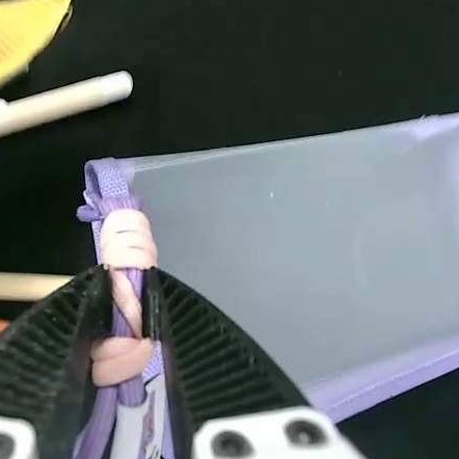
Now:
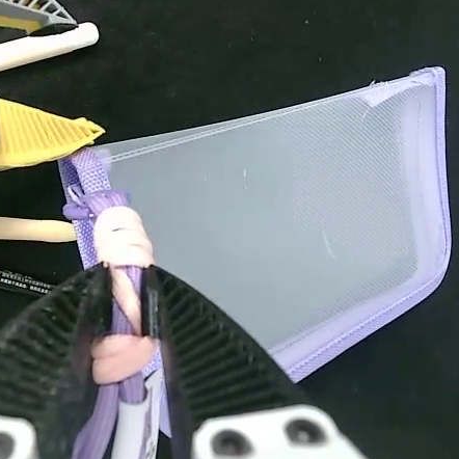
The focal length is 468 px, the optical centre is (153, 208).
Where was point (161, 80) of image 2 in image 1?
[197, 130]
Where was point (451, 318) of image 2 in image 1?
out of view
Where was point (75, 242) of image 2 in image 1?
hidden
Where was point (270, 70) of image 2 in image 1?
[311, 117]
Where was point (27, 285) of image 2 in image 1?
hidden
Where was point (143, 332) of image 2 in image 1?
moved
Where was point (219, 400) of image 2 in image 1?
on the gripper
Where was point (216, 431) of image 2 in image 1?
on the gripper
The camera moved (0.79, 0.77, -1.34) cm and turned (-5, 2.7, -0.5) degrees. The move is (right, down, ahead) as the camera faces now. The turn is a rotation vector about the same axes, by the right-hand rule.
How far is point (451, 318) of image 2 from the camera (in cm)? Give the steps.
In image 1: out of view, so can't triangulate
Depth by eye ≈ 28.9 cm
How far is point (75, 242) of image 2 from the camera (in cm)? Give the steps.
In image 1: hidden, so can't triangulate
Depth by eye ≈ 24.2 cm
